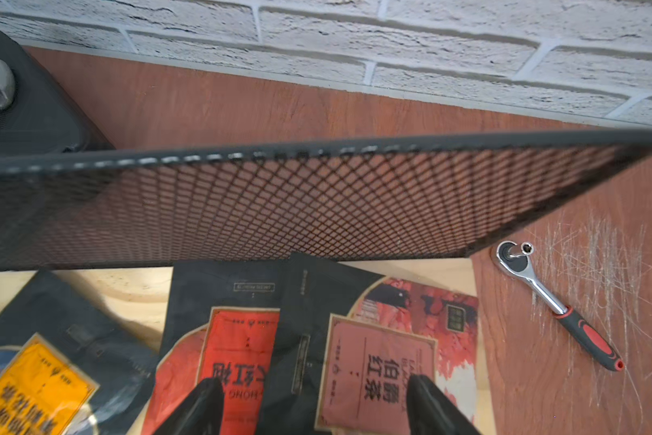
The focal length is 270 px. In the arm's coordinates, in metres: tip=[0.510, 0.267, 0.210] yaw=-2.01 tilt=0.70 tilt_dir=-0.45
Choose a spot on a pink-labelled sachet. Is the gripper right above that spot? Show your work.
Pink-labelled sachet: pixel (378, 365)
Spot straight below the gripper: (319, 382)
Error right in the picture: about 0.026 m
Error up in the picture: about 0.006 m
Picture right, in the arm's axes = (cos(yaw), sin(yaw)) = (cos(-2.01), sin(-2.01)) = (-0.425, -0.905)
Picture up, in the arm's axes = (-sin(yaw), cos(yaw)) = (0.905, -0.425)
Move = error right * picture right + error up * picture up = 0.026 * (-0.425, -0.905) + 0.006 * (0.905, -0.425) = (-0.006, -0.026) m
New position = tip + move = (0.510, 0.267) + (-0.006, -0.026) = (0.504, 0.241) m
Distance to move = sqrt((-0.006)^2 + (-0.026)^2) = 0.027 m
Lined up (within 0.02 m)? 0.027 >= 0.02, so no
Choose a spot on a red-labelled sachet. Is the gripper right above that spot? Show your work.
Red-labelled sachet: pixel (235, 345)
Spot straight below the gripper: (319, 382)
Error right in the picture: about -0.037 m
Error up in the picture: about 0.013 m
Picture right, in the arm's axes = (cos(yaw), sin(yaw)) = (cos(-2.01), sin(-2.01)) = (-0.425, -0.905)
Picture up, in the arm's axes = (-sin(yaw), cos(yaw)) = (0.905, -0.425)
Move = error right * picture right + error up * picture up = -0.037 * (-0.425, -0.905) + 0.013 * (0.905, -0.425) = (0.027, 0.028) m
New position = tip + move = (0.510, 0.267) + (0.027, 0.028) = (0.537, 0.295) m
Distance to move = sqrt(0.027^2 + 0.028^2) = 0.039 m
Lined up (within 0.02 m)? 0.039 >= 0.02, so no
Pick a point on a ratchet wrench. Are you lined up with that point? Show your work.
Ratchet wrench: pixel (555, 302)
Spot straight below the gripper: (319, 382)
Error right in the picture: about 0.244 m
Error up in the picture: about 0.036 m
Picture right, in the arm's axes = (cos(yaw), sin(yaw)) = (cos(-2.01), sin(-2.01)) = (-0.425, -0.905)
Picture up, in the arm's axes = (-sin(yaw), cos(yaw)) = (0.905, -0.425)
Move = error right * picture right + error up * picture up = 0.244 * (-0.425, -0.905) + 0.036 * (0.905, -0.425) = (-0.071, -0.236) m
New position = tip + move = (0.510, 0.267) + (-0.071, -0.236) = (0.439, 0.031) m
Distance to move = sqrt((-0.071)^2 + (-0.236)^2) = 0.246 m
Lined up (within 0.02 m)? 0.246 >= 0.02, so no
